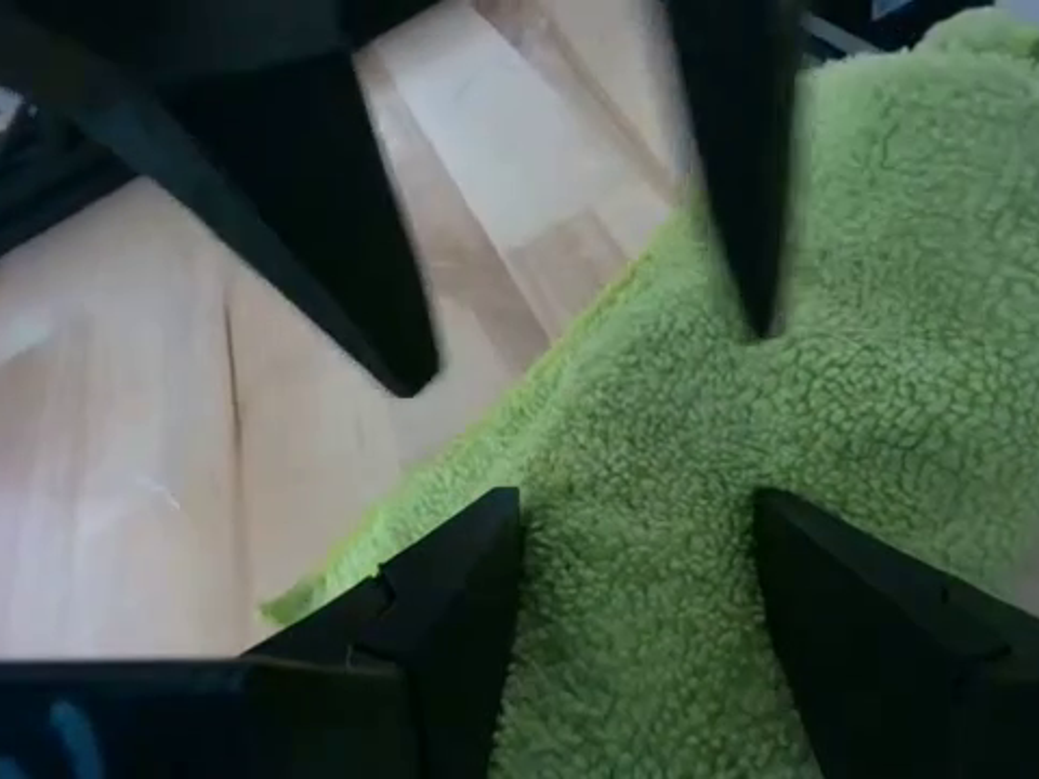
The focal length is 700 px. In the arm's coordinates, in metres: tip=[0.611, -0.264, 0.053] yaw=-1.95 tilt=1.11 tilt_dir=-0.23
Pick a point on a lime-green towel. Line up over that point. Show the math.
Lime-green towel: at (895, 390)
Where the gripper would land: (640, 518)
Error right in the picture ≈ 0.042 m
Error up in the picture ≈ 0.014 m
Picture right, in the arm's axes = (cos(yaw), sin(yaw)) = (cos(-1.95), sin(-1.95)) = (-0.370, -0.929)
Picture up, in the arm's axes = (-sin(yaw), cos(yaw)) = (0.929, -0.370)
Move = error right × picture right + error up × picture up = 0.042 × (-0.370, -0.929) + 0.014 × (0.929, -0.370) = (-0.003, -0.044) m
New position = tip + move = (0.611, -0.264) + (-0.003, -0.044) = (0.608, -0.308) m
Length of the move = √((-0.003)² + (-0.044)²) = 0.044 m
Already lined up (within 0.02 m)? 0.044 ≥ 0.02, so no
